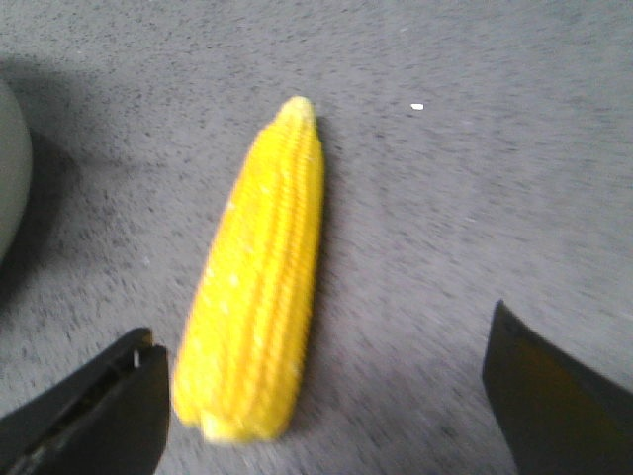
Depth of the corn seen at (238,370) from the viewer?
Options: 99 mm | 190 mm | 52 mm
190 mm
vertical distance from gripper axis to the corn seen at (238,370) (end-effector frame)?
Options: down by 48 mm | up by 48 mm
down by 48 mm
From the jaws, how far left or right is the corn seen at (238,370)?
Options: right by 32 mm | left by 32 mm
left by 32 mm
